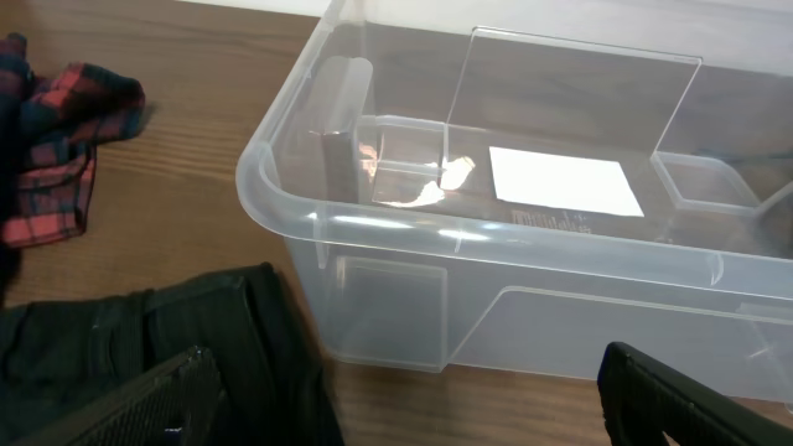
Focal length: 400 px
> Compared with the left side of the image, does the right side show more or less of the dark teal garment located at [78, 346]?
less
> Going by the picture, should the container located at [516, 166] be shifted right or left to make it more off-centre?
right
